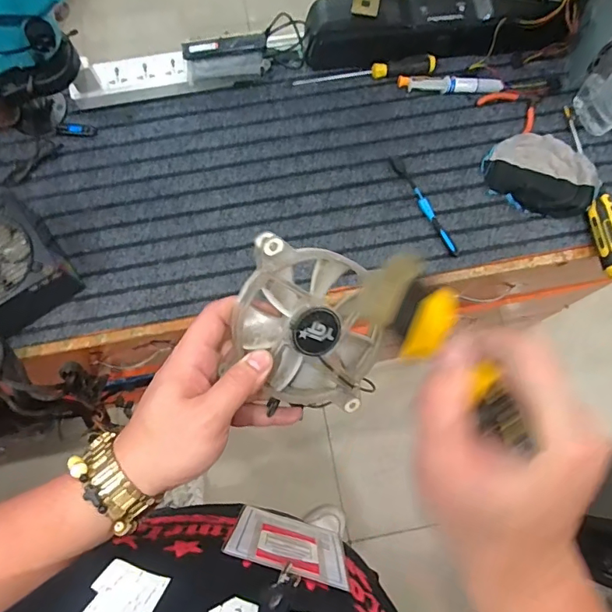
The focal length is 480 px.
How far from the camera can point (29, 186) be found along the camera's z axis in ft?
2.51

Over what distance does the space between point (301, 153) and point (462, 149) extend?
264 millimetres

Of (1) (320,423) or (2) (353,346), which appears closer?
(2) (353,346)

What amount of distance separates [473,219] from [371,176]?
0.18 meters

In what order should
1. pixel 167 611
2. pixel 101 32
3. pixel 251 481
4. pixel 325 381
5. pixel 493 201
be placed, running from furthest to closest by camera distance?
pixel 101 32
pixel 251 481
pixel 493 201
pixel 325 381
pixel 167 611

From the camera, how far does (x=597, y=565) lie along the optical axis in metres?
1.18

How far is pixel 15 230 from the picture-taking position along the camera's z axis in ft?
2.16

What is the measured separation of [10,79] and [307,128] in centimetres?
42.6

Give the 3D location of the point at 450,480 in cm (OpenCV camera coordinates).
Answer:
(6.8, 8.2, 22.3)

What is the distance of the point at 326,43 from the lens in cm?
78.3

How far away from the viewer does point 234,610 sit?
11.19 inches

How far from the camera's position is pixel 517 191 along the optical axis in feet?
2.52

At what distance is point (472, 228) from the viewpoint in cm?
75.7

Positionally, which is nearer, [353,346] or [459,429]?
[459,429]

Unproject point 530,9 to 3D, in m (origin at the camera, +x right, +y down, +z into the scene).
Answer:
(0.353, -0.465, 0.777)

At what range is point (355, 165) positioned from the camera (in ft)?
2.58

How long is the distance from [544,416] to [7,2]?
2.165ft

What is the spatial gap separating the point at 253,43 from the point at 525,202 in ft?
1.66

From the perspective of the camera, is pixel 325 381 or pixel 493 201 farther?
pixel 493 201

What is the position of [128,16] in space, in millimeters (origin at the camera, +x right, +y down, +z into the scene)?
(-714, -1162, 1967)

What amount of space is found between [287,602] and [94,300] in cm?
57.0

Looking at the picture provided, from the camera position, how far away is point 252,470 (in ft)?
4.50

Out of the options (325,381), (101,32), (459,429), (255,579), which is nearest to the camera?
(459,429)
